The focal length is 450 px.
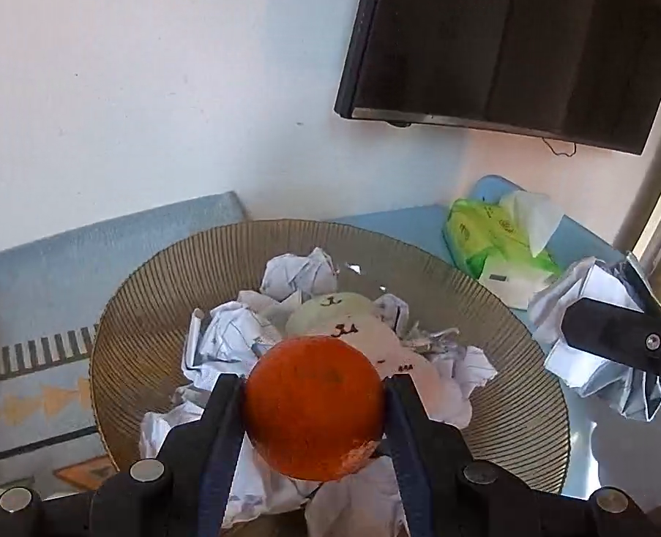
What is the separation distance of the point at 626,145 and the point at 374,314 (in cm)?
83.5

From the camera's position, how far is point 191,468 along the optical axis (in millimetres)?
78

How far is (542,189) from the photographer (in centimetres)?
82.8

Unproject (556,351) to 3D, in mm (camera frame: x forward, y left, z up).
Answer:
(151, -85, -31)

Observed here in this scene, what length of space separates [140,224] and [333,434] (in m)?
0.309

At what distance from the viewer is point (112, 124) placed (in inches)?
11.66

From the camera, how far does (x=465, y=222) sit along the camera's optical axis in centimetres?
47.6

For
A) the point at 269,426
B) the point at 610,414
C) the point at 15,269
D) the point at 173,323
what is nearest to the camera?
the point at 269,426

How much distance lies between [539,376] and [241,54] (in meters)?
0.322

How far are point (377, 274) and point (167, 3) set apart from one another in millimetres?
256

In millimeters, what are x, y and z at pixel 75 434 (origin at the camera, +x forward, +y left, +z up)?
(219, 148, -97)

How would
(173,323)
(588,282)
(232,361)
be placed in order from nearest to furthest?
(588,282) → (232,361) → (173,323)

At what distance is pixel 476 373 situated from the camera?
0.866 ft

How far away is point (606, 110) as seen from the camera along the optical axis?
0.589 m

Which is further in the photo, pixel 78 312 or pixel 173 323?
pixel 78 312

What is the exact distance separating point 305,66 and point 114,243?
22.5 cm

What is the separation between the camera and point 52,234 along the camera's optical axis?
1.021 feet

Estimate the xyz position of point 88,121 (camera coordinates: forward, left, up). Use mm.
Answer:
(282, 176, 109)

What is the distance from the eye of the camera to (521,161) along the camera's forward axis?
70.9 centimetres

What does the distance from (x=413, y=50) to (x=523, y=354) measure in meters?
0.226

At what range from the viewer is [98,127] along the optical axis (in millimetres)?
291

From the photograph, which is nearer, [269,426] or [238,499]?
[269,426]

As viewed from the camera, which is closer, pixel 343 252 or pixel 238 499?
pixel 238 499
